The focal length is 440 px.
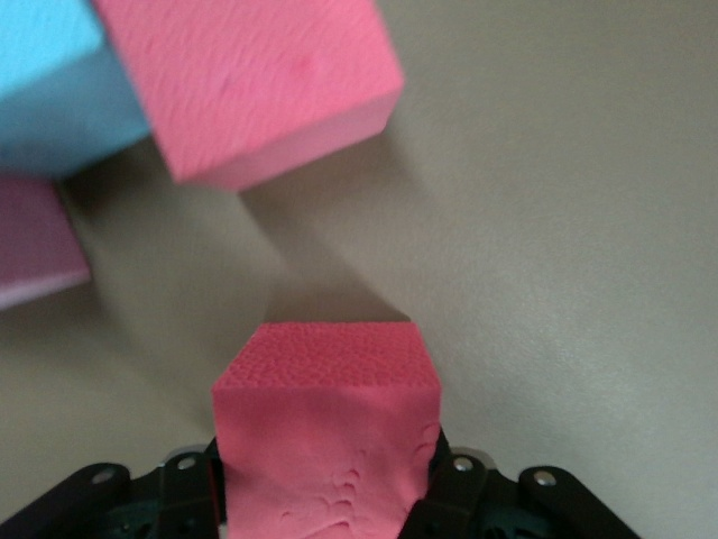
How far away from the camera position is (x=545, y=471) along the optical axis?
107mm

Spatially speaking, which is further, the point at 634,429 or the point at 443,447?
the point at 634,429

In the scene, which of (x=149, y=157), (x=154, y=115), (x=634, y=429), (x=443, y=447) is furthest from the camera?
(x=634, y=429)

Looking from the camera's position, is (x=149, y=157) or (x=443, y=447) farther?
(x=149, y=157)

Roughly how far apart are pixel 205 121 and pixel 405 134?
81mm

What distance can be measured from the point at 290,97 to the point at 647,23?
14.3 centimetres

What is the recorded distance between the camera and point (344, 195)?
0.164 metres

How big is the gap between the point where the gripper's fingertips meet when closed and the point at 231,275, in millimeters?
74

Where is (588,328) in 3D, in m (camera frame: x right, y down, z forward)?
(0.092, 0.022, 0.176)

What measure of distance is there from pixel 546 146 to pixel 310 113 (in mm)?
103

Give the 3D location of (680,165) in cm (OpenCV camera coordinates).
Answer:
(12.3, -4.2, 16.6)

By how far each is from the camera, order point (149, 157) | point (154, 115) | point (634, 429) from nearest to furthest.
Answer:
point (154, 115)
point (149, 157)
point (634, 429)

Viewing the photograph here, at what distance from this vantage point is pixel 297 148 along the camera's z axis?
0.126 metres

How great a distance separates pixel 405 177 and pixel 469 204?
0.087 feet

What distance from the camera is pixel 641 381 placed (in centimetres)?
18.0

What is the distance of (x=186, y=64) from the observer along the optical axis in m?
0.099

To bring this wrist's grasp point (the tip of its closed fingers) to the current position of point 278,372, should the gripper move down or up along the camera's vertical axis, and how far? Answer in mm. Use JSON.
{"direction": "up", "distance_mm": 35}

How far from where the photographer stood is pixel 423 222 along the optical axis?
167 mm

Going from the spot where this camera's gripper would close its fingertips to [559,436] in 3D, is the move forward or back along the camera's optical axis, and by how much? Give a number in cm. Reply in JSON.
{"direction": "forward", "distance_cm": 1.9}

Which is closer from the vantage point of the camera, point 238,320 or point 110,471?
point 110,471

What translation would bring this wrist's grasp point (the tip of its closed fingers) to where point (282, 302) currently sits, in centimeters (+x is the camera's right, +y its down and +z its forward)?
(-2.1, -5.1, 0.5)

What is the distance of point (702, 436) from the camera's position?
186 millimetres

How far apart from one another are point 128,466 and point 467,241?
16.6cm

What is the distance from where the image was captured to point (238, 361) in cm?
13.1

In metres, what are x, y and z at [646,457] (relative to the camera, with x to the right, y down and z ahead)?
(0.123, 0.079, 0.186)

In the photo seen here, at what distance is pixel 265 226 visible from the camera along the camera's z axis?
165mm

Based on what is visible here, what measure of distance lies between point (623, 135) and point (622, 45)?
0.032 m
